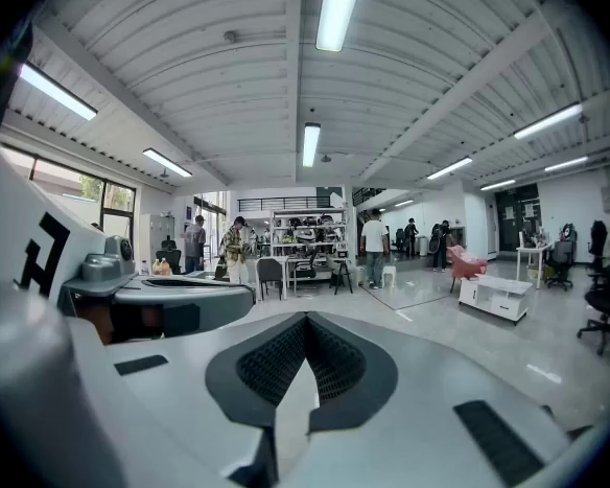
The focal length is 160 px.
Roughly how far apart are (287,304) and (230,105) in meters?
3.196

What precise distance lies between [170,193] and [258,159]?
3.318 m

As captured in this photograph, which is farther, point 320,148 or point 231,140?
point 320,148

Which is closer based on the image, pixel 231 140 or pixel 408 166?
pixel 231 140

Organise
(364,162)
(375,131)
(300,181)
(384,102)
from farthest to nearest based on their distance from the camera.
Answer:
(300,181) → (364,162) → (375,131) → (384,102)

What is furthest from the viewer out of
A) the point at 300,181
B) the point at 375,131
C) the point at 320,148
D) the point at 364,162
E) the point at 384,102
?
the point at 300,181

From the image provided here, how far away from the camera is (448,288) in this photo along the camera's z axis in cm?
246.1

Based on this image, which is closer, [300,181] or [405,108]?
[405,108]

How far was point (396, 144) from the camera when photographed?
2349mm

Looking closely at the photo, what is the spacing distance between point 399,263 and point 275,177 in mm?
4642

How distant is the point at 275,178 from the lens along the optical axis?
4.192m

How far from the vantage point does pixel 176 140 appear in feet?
6.104

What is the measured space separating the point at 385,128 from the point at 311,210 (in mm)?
2419

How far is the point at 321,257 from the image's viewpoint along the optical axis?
3.916 m

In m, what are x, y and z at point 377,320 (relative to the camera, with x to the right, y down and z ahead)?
(0.984, 1.055, 1.914)

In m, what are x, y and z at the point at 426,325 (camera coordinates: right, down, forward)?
(1.509, 1.042, 1.541)

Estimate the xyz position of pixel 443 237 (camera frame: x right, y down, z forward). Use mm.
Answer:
(4274, -146, 3867)

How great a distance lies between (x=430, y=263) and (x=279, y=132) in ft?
19.814

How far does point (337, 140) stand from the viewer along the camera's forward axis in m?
2.514

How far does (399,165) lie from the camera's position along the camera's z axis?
3344 millimetres

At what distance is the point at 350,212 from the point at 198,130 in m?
3.859

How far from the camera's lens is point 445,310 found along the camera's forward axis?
173.5cm

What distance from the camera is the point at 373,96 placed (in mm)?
1421
